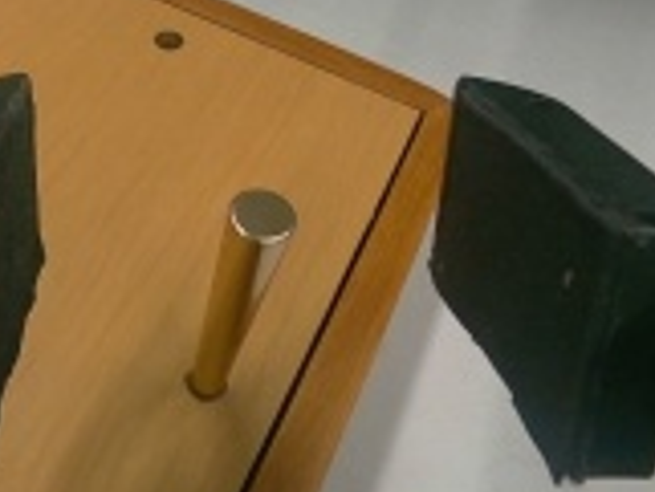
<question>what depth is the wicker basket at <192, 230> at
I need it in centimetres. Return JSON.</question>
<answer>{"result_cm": null}</answer>
<question>I'd like to know the distance between the spot at <307, 392> and the spot at <63, 87>. I need it in centimetres. Return JSON.</question>
<answer>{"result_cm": 8.8}</answer>
<question>How far from the camera would you say the brass pin is, in centimetres? Return JSON.</question>
<answer>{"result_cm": 12.5}</answer>
<question>Find a small wooden board and give the pixel. Return JSON.</question>
<answer>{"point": [136, 144]}</answer>
